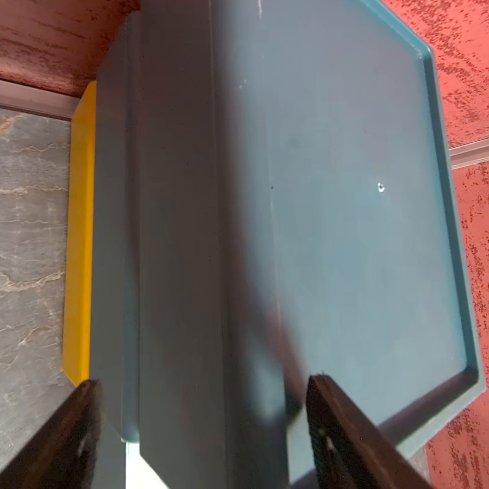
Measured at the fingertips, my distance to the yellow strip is 0.174 metres.
